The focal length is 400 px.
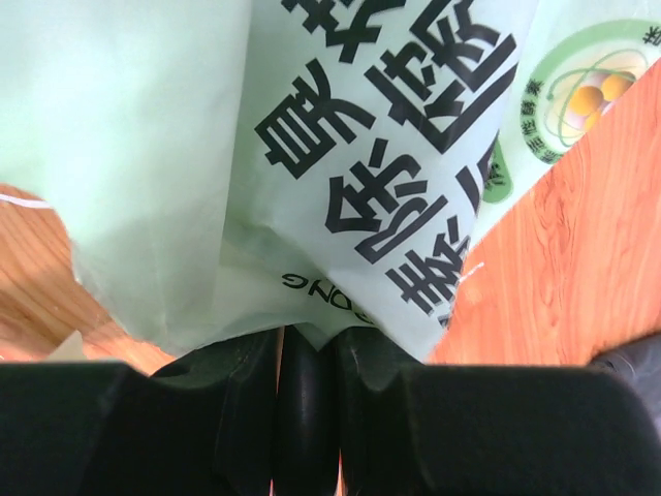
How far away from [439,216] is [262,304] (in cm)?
4.7

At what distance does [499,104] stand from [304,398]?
0.264 feet

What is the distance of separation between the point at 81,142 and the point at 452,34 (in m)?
0.074

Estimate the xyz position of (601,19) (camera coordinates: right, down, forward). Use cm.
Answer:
(6.8, -5.6, 9.9)

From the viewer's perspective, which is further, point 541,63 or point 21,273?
point 21,273

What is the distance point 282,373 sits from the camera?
100 mm

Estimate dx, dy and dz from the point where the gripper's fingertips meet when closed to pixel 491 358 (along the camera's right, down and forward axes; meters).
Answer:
(0.149, 0.079, 0.199)

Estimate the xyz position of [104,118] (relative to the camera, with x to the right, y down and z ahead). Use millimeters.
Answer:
(-40, -23, 72)

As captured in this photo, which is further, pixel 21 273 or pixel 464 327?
pixel 464 327

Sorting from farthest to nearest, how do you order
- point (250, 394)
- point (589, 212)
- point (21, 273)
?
point (589, 212) → point (21, 273) → point (250, 394)

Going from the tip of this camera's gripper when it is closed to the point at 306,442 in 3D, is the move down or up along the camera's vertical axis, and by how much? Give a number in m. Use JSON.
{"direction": "down", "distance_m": 0.027}

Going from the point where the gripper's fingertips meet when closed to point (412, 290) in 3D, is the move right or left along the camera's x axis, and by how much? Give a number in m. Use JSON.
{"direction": "right", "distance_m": 0.027}

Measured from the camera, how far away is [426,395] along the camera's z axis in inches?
1.30

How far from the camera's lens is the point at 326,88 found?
0.294 feet

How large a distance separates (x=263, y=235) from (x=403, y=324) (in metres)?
0.041

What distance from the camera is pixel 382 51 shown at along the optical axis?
85 millimetres

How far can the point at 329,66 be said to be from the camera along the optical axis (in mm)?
89

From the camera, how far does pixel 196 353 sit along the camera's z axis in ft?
0.278

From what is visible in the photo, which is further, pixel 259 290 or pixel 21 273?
pixel 21 273

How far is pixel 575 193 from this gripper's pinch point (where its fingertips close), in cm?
23.2

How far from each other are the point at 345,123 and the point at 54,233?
15.0cm

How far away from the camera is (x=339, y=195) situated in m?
0.092

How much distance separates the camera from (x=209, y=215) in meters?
0.086

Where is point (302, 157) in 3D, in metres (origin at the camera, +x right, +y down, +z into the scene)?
(-0.006, -0.020, 0.093)

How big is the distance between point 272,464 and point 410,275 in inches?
2.11

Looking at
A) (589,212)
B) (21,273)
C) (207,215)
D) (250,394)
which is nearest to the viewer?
(250,394)

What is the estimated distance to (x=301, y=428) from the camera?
0.095 metres
